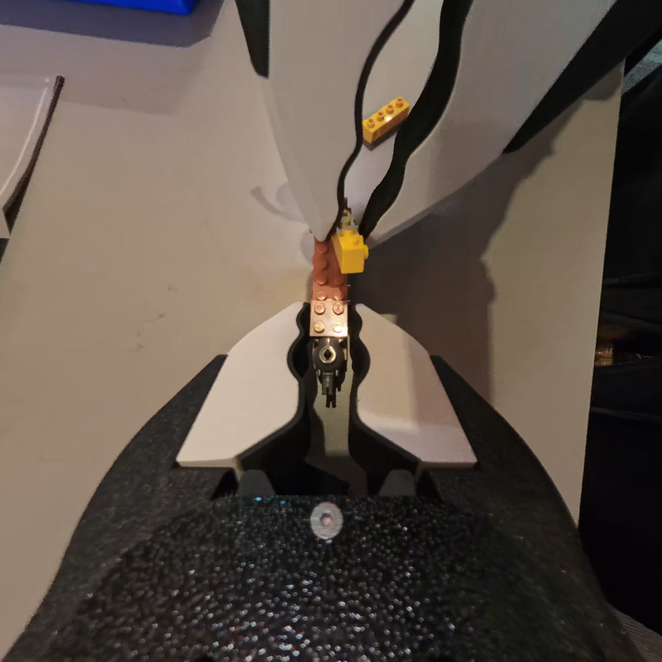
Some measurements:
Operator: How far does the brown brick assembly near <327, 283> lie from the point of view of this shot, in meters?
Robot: Roughly 0.129 m.
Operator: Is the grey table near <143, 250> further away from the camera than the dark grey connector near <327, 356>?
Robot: Yes.
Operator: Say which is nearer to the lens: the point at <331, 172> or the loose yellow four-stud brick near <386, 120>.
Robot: The point at <331, 172>.
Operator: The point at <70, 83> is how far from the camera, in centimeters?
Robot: Roughly 19.1 cm.
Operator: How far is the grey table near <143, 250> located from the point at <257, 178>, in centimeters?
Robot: Roughly 8.0 cm.
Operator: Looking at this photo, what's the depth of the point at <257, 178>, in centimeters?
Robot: Roughly 17.2 cm.
